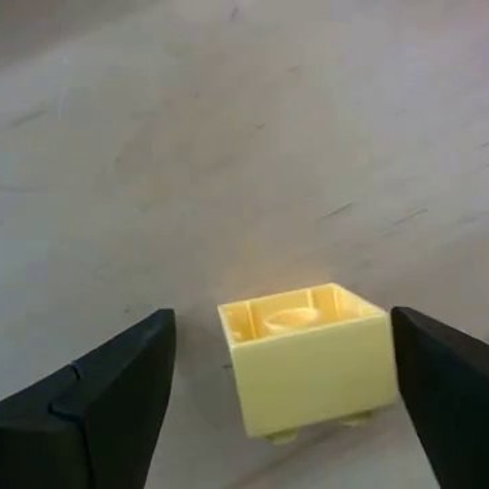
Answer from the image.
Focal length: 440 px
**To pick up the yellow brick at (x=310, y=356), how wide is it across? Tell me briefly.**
About 3.1 cm.

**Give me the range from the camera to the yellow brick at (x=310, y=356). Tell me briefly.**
Approximately 8.5 cm.

